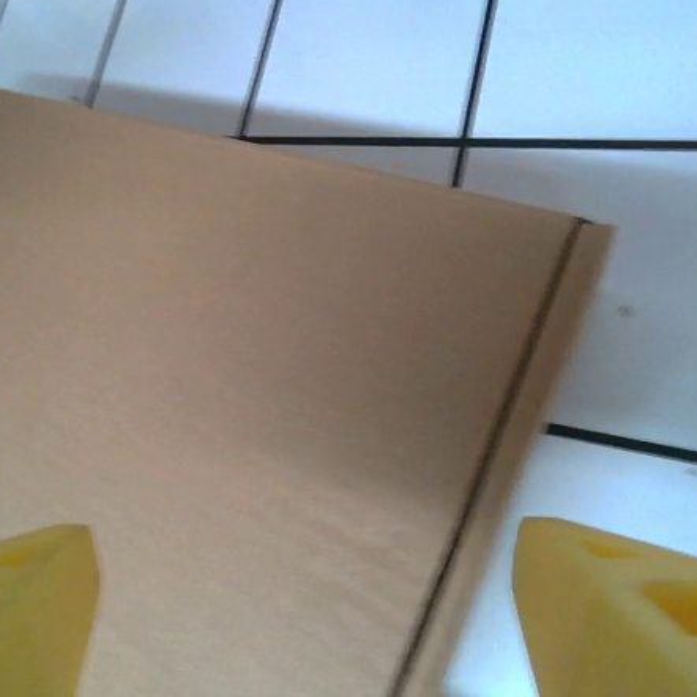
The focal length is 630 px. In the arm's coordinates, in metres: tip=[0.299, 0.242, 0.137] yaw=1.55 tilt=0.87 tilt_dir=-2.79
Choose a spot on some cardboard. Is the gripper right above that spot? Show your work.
Cardboard: at (270, 366)
Spot straight below the gripper: (420, 546)
Offset right in the image ≈ -0.040 m
Offset up in the image ≈ 0.051 m
Image right, in the arm's axes = (cos(yaw), sin(yaw)) = (cos(1.55), sin(1.55)) = (0.021, 1.000)
Image up, in the arm's axes = (-sin(yaw), cos(yaw)) = (-1.000, 0.021)
Move = offset right * image right + offset up * image up = -0.040 * (0.021, 1.000) + 0.051 * (-1.000, 0.021) = (-0.052, -0.039) m
Goal = tip + move = (0.299, 0.242) + (-0.052, -0.039) = (0.247, 0.203) m
Length of the move = sqrt((-0.052)^2 + (-0.039)^2) = 0.065 m
Lined up (within 0.02 m)? 0.065 >= 0.02, so no
